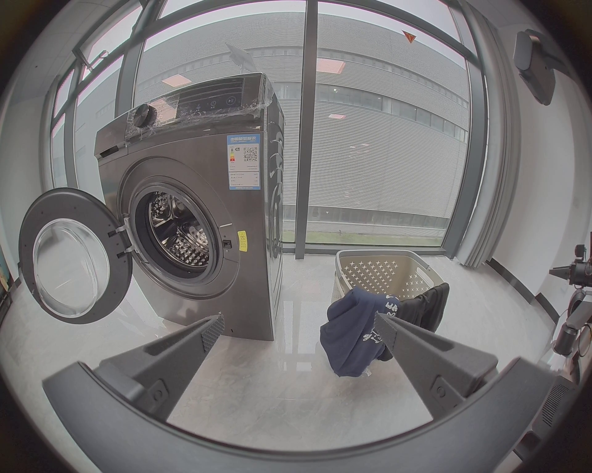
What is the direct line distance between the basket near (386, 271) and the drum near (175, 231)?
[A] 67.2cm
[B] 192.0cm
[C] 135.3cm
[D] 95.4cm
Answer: D
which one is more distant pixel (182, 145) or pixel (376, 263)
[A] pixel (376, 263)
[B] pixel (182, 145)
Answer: A
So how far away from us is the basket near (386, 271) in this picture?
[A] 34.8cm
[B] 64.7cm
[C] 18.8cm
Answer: B
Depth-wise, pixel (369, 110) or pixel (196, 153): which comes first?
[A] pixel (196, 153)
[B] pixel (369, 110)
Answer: A
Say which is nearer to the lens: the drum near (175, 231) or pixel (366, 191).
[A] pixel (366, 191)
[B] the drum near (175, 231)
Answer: B
